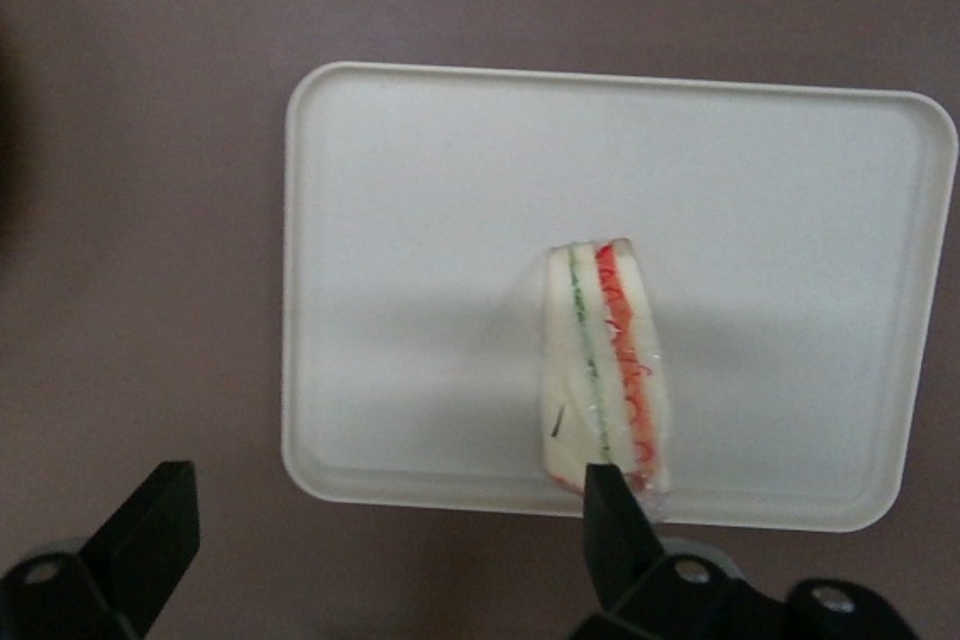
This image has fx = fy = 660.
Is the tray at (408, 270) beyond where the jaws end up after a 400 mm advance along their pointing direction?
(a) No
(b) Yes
a
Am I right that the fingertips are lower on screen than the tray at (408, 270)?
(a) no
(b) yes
b
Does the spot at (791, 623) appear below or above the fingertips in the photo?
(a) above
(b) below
b
